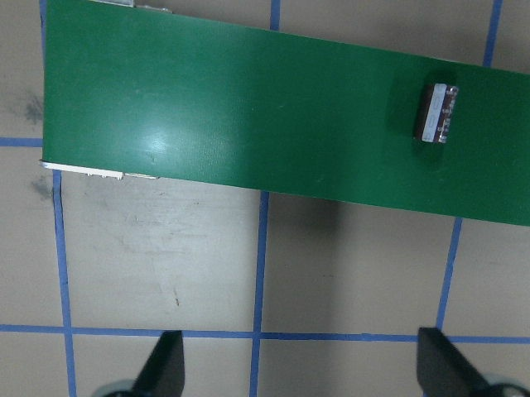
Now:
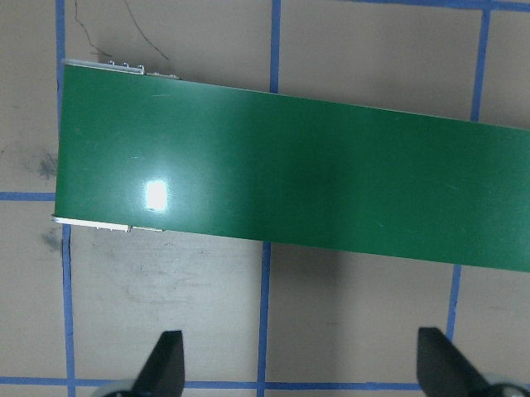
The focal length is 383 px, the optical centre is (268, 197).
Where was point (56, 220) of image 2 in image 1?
[45, 165]
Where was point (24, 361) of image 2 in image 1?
[19, 309]
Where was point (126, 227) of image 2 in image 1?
[119, 174]
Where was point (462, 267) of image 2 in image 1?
[463, 220]
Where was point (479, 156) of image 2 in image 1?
[491, 104]
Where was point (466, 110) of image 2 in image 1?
[479, 56]
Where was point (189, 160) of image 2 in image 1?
[184, 102]
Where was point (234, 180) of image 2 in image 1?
[232, 125]
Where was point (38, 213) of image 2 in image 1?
[26, 159]
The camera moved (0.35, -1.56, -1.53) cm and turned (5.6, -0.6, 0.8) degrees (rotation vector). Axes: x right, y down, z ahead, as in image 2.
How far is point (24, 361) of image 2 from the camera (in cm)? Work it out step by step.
Match in image 1: (19, 309)
Lens distortion: small
With the camera's turn undone = (19, 309) rotated by (-5.6, 0.6, -0.8) degrees = (18, 354)
Disparity in y = 354 - 361 = -7 px, too small to triangulate
Estimated depth ≈ 48.0 cm
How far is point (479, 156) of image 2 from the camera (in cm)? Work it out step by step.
Match in image 1: (491, 104)
Lens distortion: small
With the camera's turn undone = (491, 104) rotated by (-5.6, 0.6, -0.8) degrees = (491, 139)
Disparity in y = 139 - 156 = -17 px
Pixels from centre = 139 - 197 = -58 px
Depth = (focal length × move down - pixels from centre × move ahead) / disparity = (383 × (-1.56) - (-58) × (-1.53)) / (-17) = (-597.48 - 88.74) / (-17) = -686.22 / (-17) = 40.4 cm
